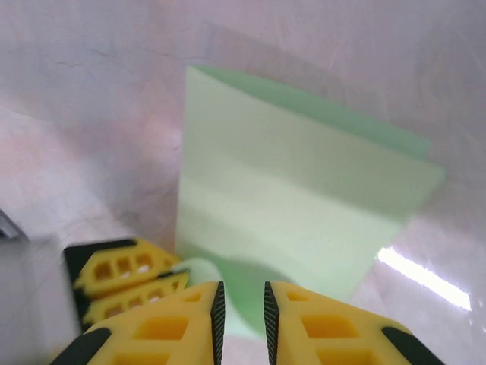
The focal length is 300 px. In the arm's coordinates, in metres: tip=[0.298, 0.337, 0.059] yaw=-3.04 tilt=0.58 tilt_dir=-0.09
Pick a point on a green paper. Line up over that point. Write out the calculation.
Green paper: pixel (291, 198)
Spot straight below the gripper: (306, 227)
Offset right in the picture ≈ -0.008 m
Offset up in the picture ≈ 0.013 m
Picture right, in the arm's axes = (cos(yaw), sin(yaw)) = (cos(-3.04), sin(-3.04)) = (-0.995, -0.101)
Picture up, in the arm's axes = (-sin(yaw), cos(yaw)) = (0.101, -0.995)
Move = offset right * picture right + offset up * picture up = -0.008 * (-0.995, -0.101) + 0.013 * (0.101, -0.995) = (0.009, -0.012) m
Goal = tip + move = (0.298, 0.337) + (0.009, -0.012) = (0.307, 0.325) m
Length of the move = sqrt(0.009^2 + (-0.012)^2) = 0.015 m
Lined up already (within 0.02 m)? 0.015 < 0.02, so yes
